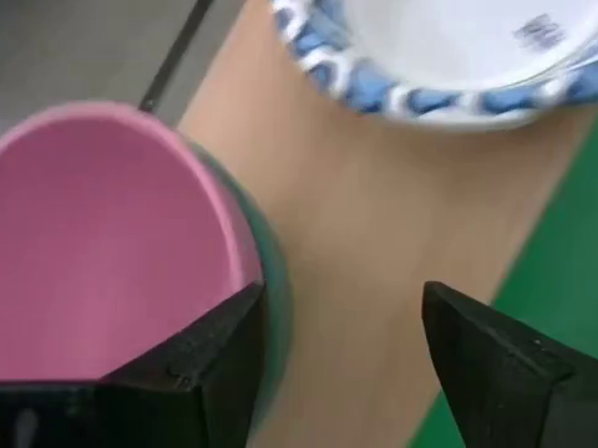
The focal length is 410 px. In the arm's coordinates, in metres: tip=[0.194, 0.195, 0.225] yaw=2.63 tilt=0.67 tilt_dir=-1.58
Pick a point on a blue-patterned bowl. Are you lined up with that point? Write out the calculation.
Blue-patterned bowl: at (469, 51)
Where the gripper would land if it went straight down: (396, 307)
Error right in the image ≈ 0.042 m
Error up in the image ≈ 0.115 m
Image right, in the arm's axes = (cos(yaw), sin(yaw)) = (cos(2.63), sin(2.63)) = (-0.872, 0.490)
Image up, in the arm's axes = (-sin(yaw), cos(yaw)) = (-0.490, -0.872)
Move = error right · image right + error up · image up = 0.042 · (-0.872, 0.490) + 0.115 · (-0.490, -0.872) = (-0.093, -0.080) m
Target = tip + move = (0.194, 0.195) + (-0.093, -0.080) = (0.101, 0.115) m
Length of the move = √((-0.093)² + (-0.080)²) = 0.123 m
Lined up (within 0.02 m)? 0.123 ≥ 0.02, so no
